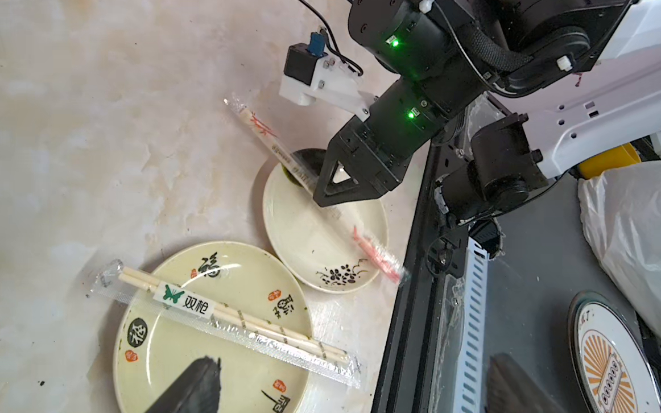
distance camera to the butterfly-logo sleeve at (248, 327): 319 mm
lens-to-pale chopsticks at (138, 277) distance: 293 mm
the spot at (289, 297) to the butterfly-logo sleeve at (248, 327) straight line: 53 mm
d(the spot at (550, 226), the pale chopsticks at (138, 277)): 645 mm
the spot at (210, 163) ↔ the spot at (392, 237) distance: 224 mm
